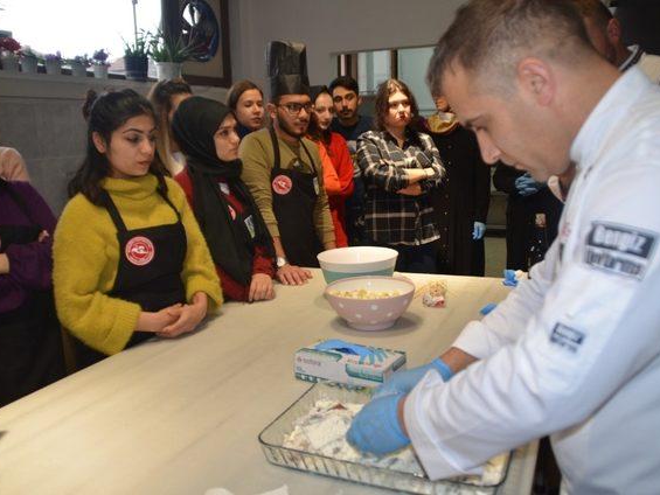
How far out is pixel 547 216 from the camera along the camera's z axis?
3.15 metres

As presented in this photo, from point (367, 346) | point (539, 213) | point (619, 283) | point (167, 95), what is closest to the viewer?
point (619, 283)

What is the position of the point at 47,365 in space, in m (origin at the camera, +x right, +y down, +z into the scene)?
(-0.84, 0.35, 1.71)

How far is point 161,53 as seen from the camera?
3.97m

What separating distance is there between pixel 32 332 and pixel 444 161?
2384 millimetres

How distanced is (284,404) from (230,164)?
111cm

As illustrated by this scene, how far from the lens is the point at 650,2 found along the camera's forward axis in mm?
2815

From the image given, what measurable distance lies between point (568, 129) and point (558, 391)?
1.20 feet

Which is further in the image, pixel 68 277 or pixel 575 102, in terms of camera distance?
pixel 68 277

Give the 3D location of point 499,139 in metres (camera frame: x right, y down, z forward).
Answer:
(0.25, -0.16, 0.84)

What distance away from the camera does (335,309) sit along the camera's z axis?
1494 mm

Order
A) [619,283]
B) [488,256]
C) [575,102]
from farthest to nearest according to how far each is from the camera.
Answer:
[488,256]
[575,102]
[619,283]

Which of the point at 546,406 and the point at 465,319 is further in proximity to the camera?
the point at 465,319

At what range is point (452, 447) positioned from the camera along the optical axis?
0.76 metres

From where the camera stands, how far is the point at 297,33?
506 cm

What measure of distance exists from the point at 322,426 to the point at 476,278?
1.16 m

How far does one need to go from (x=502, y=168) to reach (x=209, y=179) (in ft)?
6.43

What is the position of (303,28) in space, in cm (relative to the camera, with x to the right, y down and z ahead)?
(-24, -193, 503)

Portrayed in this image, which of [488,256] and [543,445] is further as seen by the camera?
[488,256]

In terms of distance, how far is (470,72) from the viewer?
815 millimetres

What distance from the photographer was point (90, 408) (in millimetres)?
1114

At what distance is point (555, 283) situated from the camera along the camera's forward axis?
69 centimetres

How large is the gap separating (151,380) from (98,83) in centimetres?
280
